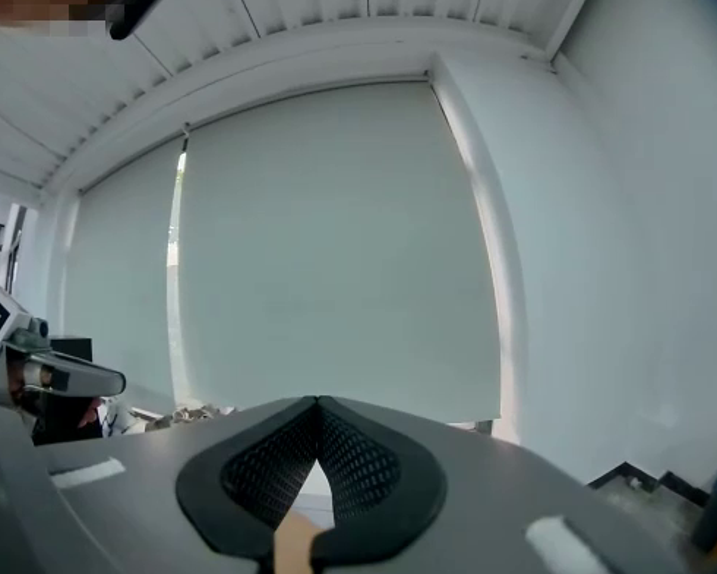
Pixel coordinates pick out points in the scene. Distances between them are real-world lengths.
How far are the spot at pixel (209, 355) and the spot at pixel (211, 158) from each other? approximately 121.8 centimeters
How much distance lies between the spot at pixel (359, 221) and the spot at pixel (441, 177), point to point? approximately 46.5 centimeters
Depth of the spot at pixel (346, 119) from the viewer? approximately 107.3 centimeters
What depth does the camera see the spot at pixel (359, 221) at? approximately 100.7 centimeters
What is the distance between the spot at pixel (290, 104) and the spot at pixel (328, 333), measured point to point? approximately 138.4 centimeters
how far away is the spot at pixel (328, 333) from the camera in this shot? approximately 96.4 centimeters
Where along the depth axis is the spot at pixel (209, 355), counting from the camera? approximately 97.6 centimeters
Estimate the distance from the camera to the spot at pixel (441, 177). approximately 101.3 centimeters
